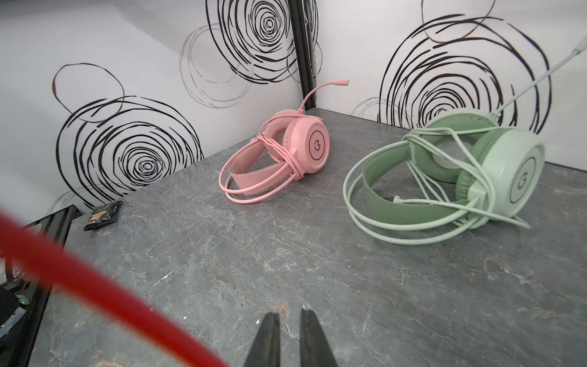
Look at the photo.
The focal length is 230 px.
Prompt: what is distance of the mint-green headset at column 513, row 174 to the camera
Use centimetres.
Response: 24.4 centimetres

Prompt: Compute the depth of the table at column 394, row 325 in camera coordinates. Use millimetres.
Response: 224 millimetres

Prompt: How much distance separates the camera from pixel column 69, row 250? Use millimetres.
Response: 396 millimetres

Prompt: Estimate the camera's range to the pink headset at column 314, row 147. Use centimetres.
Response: 42.8 centimetres

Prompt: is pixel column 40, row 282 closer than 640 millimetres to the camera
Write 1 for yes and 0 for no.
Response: 1

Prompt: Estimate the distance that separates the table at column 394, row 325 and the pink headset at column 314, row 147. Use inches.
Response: 11.2 inches

